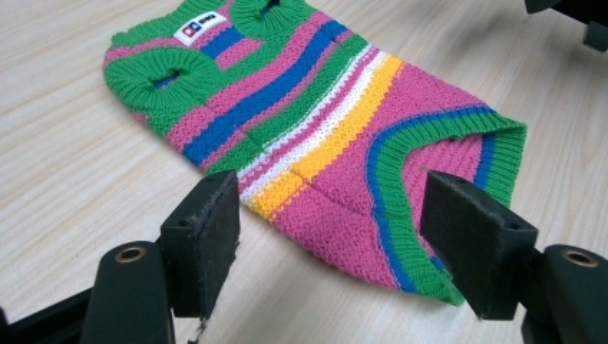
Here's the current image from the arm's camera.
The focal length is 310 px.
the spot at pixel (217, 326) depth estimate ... 13.8 cm
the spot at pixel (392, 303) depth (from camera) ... 15.3 cm
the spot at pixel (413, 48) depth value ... 25.8 cm
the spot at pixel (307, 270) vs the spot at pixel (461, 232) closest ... the spot at pixel (461, 232)
